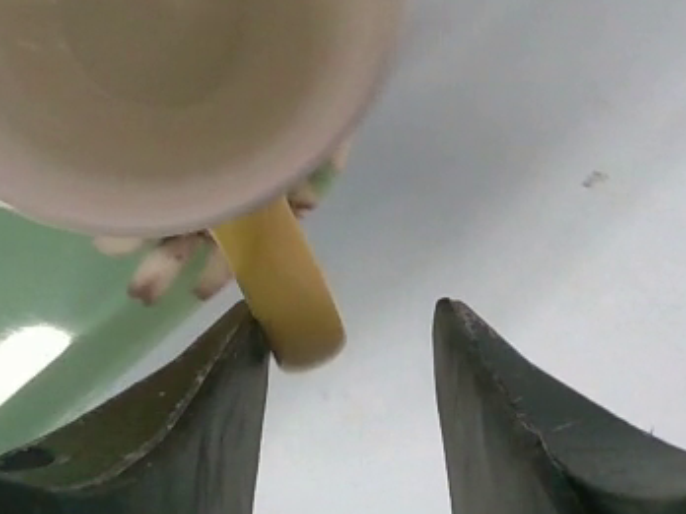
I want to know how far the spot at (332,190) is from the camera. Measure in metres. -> 0.226
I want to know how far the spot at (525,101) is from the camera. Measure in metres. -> 0.233
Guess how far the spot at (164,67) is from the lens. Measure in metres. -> 0.200
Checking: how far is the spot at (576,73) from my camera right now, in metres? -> 0.234
